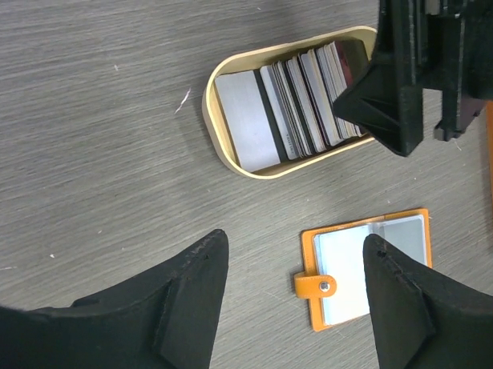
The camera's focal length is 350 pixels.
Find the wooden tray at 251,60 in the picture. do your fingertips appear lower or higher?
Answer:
lower
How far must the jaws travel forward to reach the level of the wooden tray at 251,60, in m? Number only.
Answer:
0.188
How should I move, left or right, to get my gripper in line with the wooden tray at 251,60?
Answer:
left
